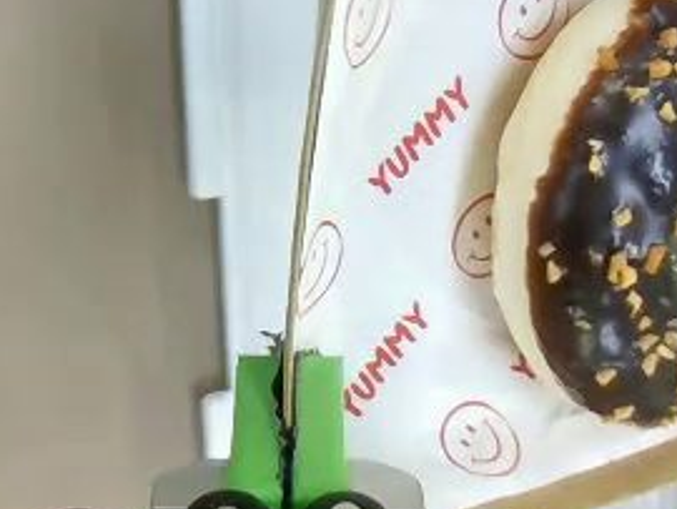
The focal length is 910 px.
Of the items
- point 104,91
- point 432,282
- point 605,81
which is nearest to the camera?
point 605,81

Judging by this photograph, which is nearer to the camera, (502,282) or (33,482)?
(502,282)

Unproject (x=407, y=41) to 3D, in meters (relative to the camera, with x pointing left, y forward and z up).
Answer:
(-0.013, 0.159, 0.038)

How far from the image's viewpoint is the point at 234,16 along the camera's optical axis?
41.6 centimetres

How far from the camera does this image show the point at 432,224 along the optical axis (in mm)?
170

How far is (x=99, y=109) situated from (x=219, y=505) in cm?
33.3

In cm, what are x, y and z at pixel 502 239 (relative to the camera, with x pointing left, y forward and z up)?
(-3.1, 16.7, 0.3)

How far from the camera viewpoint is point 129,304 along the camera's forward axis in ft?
1.43

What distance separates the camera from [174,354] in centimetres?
45.1

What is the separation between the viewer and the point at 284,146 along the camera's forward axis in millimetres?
442

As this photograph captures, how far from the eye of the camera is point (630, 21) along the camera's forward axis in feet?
0.50

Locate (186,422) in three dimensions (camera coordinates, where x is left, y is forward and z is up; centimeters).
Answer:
(7.8, 46.2, -8.8)

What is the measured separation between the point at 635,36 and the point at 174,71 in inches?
11.91

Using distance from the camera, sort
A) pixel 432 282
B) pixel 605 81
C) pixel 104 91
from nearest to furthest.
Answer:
pixel 605 81 → pixel 432 282 → pixel 104 91

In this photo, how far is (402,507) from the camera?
0.11m

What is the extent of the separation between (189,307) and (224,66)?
0.12 m

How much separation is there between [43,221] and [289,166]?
123mm

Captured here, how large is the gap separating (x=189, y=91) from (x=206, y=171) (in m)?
0.04

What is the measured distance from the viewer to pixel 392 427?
0.18m

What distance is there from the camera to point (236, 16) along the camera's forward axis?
417mm

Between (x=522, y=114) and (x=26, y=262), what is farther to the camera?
(x=26, y=262)

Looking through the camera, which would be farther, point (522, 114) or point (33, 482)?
point (33, 482)

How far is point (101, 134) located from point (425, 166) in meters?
0.28
